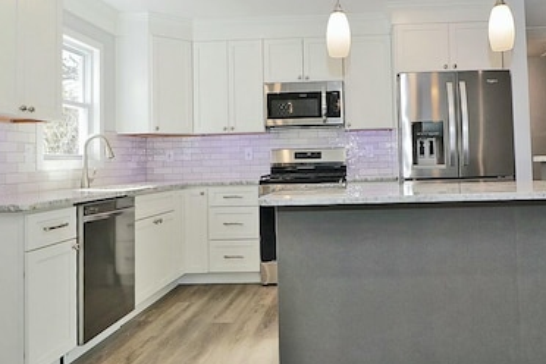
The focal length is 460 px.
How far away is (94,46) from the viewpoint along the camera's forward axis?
13.5 feet

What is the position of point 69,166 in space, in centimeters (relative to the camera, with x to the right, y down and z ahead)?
(-156, -12, 377)

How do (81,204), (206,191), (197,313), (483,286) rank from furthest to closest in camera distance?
(206,191) > (197,313) > (81,204) > (483,286)

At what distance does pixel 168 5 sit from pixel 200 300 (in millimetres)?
2575

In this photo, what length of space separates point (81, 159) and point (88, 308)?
1.60 metres

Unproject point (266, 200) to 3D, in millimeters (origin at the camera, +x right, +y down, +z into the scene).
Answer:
(-22, 81, 2063)

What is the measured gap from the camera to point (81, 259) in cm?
266

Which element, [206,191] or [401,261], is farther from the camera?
[206,191]

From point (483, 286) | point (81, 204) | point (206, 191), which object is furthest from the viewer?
point (206, 191)

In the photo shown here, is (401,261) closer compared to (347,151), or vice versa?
(401,261)

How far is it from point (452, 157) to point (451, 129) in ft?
0.80

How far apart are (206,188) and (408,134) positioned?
192 cm

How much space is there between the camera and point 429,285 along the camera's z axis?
2132 millimetres

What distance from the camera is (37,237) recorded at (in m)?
2.33

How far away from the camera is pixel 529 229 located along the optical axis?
2.04 m

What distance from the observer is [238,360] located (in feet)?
8.46

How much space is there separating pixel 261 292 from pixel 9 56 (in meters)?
2.50

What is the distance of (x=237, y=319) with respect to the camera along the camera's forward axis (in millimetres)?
3298

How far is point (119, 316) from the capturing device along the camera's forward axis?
10.1ft

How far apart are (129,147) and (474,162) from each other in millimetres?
3254

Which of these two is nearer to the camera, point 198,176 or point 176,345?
point 176,345

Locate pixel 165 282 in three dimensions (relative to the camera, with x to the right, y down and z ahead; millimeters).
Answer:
(-857, 815, 3876)

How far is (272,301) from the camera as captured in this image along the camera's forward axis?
3692mm
